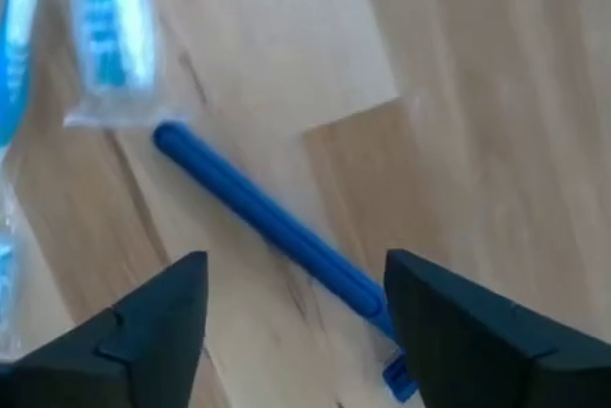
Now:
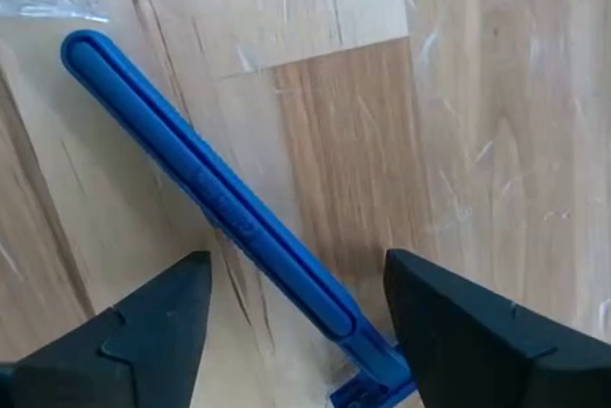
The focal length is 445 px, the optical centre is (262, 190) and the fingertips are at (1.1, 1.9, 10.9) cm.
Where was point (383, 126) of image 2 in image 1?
[391, 164]
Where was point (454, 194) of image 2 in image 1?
[460, 210]
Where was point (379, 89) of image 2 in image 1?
[385, 137]
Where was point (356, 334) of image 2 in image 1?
[382, 313]
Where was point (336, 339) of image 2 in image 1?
[366, 317]
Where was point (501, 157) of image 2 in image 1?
[494, 179]
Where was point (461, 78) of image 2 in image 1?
[448, 121]
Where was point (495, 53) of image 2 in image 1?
[472, 100]
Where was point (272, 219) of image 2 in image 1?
[307, 233]
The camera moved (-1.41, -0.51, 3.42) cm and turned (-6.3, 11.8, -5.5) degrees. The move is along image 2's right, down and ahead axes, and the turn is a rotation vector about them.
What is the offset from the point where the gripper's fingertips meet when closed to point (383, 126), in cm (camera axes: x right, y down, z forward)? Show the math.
In image 1: (391, 164)
Lens distortion: small
Corrected for the turn = (391, 164) rotated by (6.3, -11.8, 5.5) degrees = (301, 124)
Shift in x = 301 - 383 = -82 px
Pixels from centre = 301 - 262 = 39 px
Depth = (focal length * move right - pixels from centre * move ahead) / shift = (445 * (-1.41) - 39 * 3.42) / (-82) = (-627.45 - 133.38) / (-82) = -760.83 / (-82) = 9.3 cm
Right of the camera = (x - centre x) * depth / focal length = (383 - 262) * 9.3 / 445 = 2.5 cm
Down from the camera = (y - centre y) * depth / focal length = (126 - 190) * 9.3 / 445 = -1.3 cm
Offset = (right, down, depth) - fingertips = (2.5, -1.3, 9.3) - (1.1, 1.9, 10.9) = (1.4, -3.2, -1.6) cm
Would closing now pinch that exact spot? no
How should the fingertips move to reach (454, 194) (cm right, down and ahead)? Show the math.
In image 1: (460, 210)
Lens distortion: small
Corrected for the turn = (460, 210) rotated by (6.3, -11.8, 5.5) degrees = (358, 175)
Shift in x = 358 - 454 = -96 px
Pixels from centre = 358 - 262 = 96 px
Depth = (focal length * move right - pixels from centre * move ahead) / shift = (445 * (-1.41) - 96 * 3.42) / (-96) = (-627.45 - 328.32) / (-96) = -955.77 / (-96) = 10.0 cm
Right of the camera = (x - centre x) * depth / focal length = (454 - 262) * 10.0 / 445 = 4.3 cm
Down from the camera = (y - centre y) * depth / focal length = (194 - 190) * 10.0 / 445 = 0.1 cm
Offset = (right, down, depth) - fingertips = (4.3, 0.1, 10.0) - (1.1, 1.9, 10.9) = (3.2, -1.8, -0.9) cm
Would closing now pinch that exact spot? no
